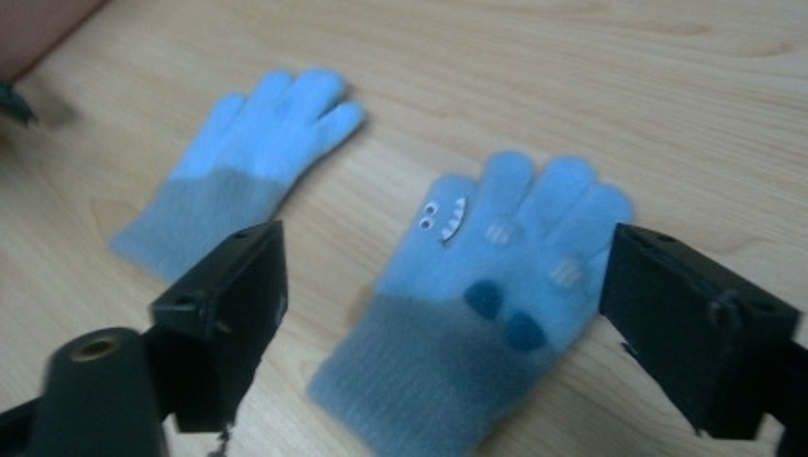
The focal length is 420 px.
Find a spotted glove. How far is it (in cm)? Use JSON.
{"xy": [486, 286], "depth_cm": 15.9}
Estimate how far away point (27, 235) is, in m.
0.224
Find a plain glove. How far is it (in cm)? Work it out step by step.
Location: (239, 162)
Edge pixels: (140, 264), (331, 72)
Apparent size = √((331 - 140)² + (264 - 72)²) = 271 px
Physical size ≈ 12.7 cm
Distance from the camera = focal length × physical size / apparent size = 420 × 12.7 / 271 = 19.7 cm
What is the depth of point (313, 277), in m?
0.179
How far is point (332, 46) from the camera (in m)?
0.238
